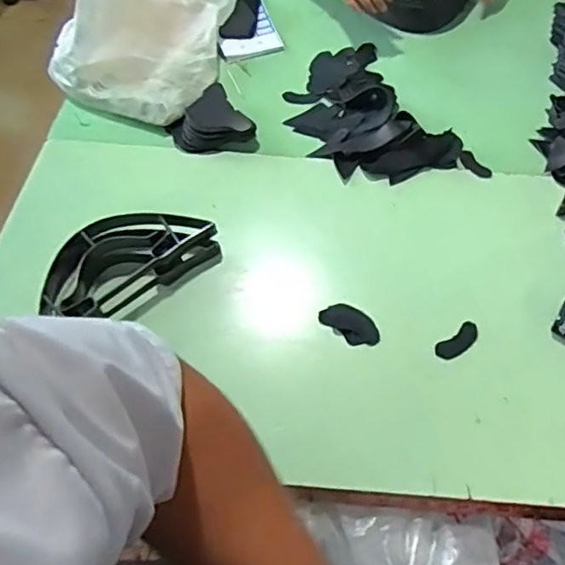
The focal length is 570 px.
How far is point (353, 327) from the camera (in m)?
0.829
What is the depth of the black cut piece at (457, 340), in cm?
83.2
